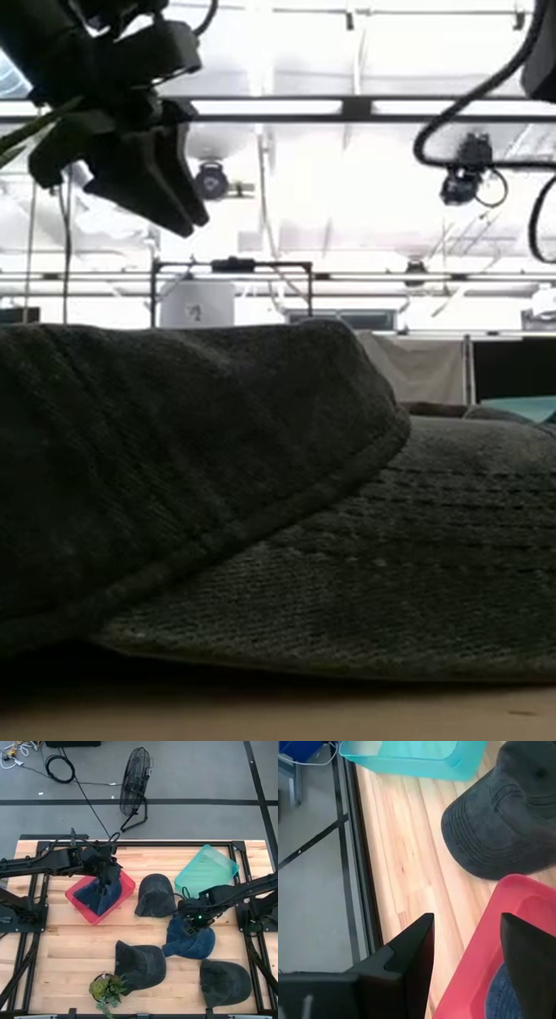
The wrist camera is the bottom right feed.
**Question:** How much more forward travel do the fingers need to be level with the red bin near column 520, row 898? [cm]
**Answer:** 16.5 cm

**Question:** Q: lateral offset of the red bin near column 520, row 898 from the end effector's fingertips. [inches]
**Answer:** 2.9 in right

